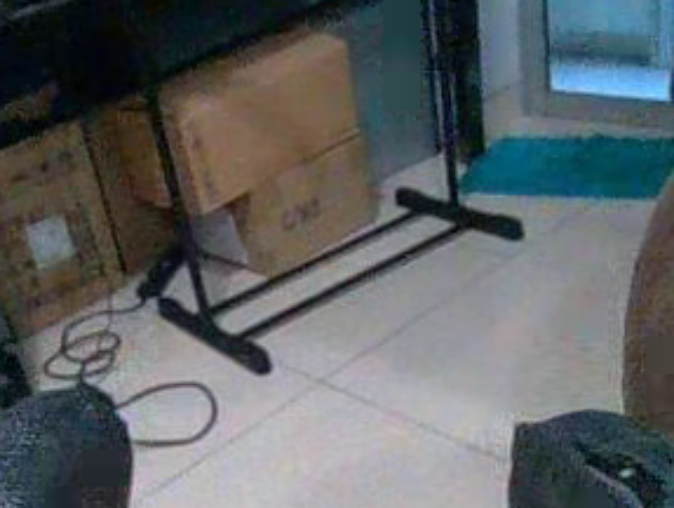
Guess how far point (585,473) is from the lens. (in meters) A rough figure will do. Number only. 0.08
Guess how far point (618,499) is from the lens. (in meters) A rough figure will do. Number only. 0.08
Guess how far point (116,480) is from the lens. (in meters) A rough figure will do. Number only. 0.09
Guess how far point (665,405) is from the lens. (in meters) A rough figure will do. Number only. 0.73
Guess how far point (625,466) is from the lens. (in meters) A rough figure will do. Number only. 0.08
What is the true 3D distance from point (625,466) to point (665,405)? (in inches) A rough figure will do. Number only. 27
